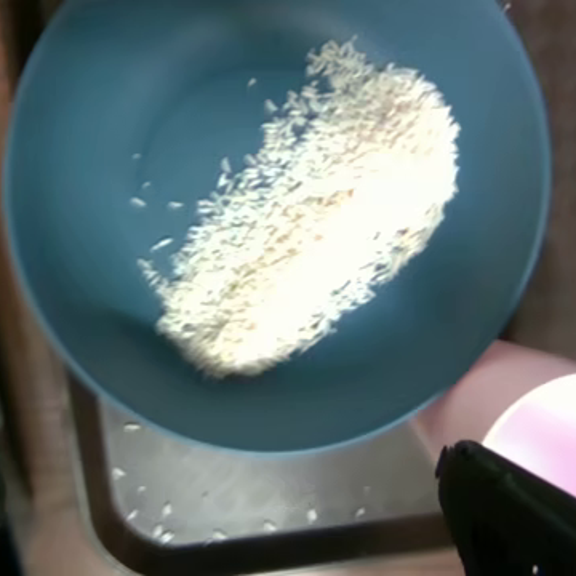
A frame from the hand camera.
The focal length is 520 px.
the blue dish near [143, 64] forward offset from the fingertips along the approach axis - 15.0 centimeters
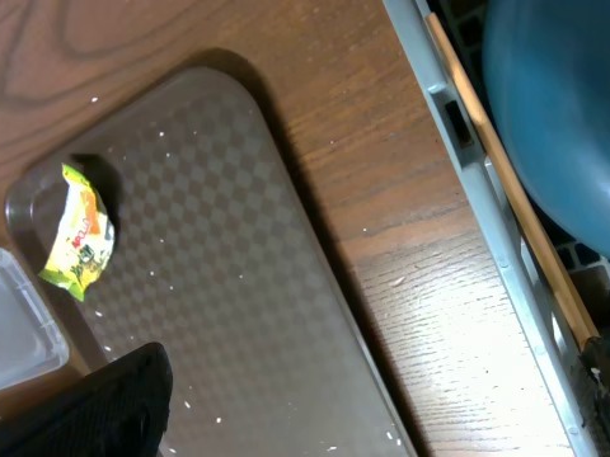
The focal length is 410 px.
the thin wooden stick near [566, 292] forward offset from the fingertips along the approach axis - 9.0 centimeters
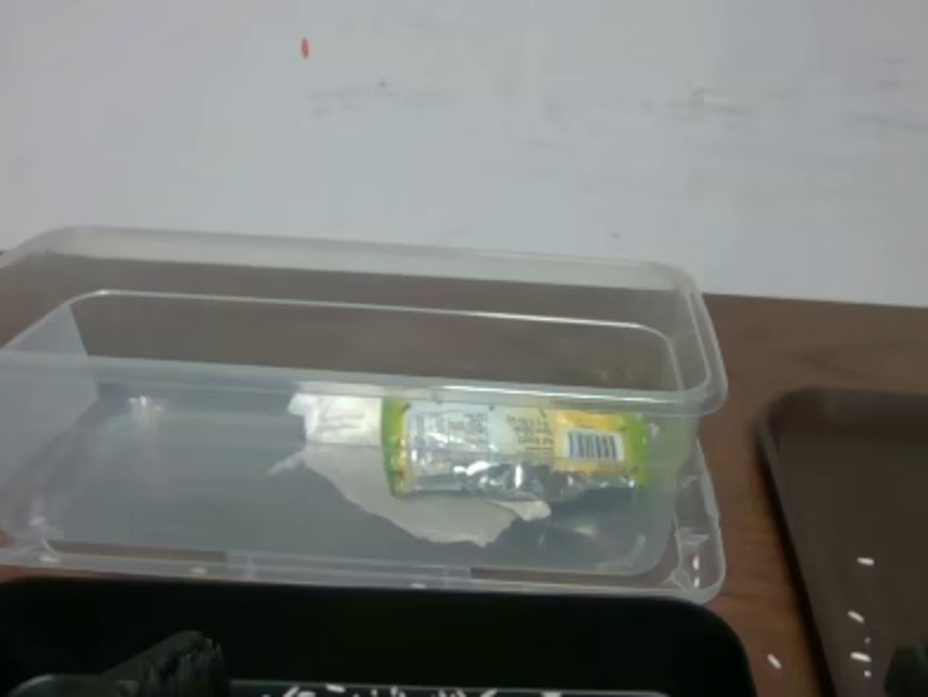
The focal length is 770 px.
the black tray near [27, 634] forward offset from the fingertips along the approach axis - 13.1 centimeters
